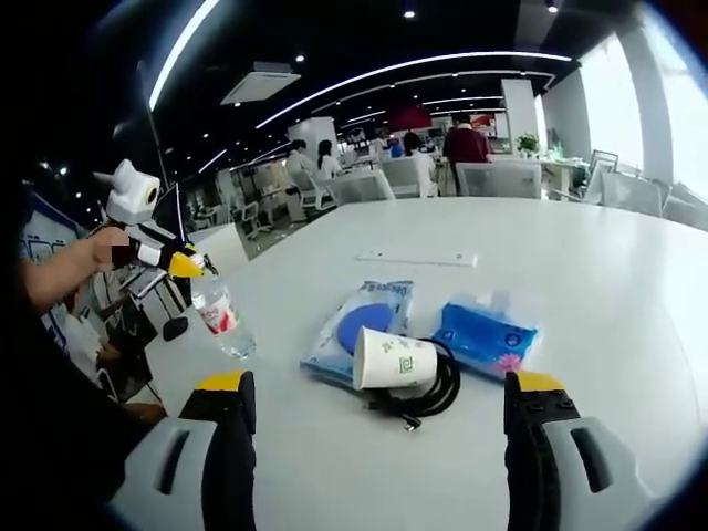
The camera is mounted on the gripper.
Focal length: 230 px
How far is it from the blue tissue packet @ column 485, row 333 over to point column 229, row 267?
2425 mm.

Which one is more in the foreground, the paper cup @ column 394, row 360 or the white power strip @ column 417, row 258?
The paper cup.

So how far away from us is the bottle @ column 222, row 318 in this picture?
287 mm.

